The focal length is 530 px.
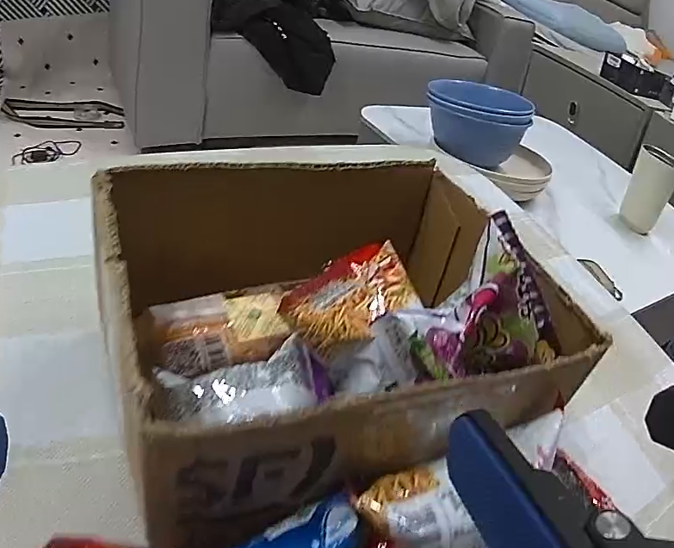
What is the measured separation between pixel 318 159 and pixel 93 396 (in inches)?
15.72

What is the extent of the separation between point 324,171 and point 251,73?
1267 millimetres

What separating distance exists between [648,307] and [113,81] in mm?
2139

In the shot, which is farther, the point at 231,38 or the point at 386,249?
the point at 231,38

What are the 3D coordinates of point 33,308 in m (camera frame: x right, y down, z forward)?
(-0.222, 0.027, 0.343)

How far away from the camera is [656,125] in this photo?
4.330 ft

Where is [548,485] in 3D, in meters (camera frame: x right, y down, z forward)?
(0.040, 0.038, 0.086)

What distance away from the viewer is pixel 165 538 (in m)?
0.20

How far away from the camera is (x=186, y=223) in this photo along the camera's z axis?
309mm

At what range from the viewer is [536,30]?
7.460 ft

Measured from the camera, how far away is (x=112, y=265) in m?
0.22

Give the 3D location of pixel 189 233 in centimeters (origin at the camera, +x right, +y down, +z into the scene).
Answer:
(-9.0, -2.5, 31.5)

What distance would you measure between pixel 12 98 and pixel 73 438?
6.607 ft

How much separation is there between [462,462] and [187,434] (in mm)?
95

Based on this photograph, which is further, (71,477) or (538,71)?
(538,71)

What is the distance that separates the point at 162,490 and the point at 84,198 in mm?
375

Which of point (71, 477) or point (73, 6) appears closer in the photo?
point (71, 477)

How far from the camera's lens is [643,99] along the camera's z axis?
1.41 meters

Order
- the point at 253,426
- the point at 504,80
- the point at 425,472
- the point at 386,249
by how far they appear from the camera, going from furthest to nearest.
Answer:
the point at 504,80, the point at 386,249, the point at 425,472, the point at 253,426

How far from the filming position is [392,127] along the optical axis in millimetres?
1079

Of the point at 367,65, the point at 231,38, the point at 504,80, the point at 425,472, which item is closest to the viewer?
the point at 425,472

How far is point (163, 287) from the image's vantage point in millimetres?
328

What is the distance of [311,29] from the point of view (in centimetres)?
143.2
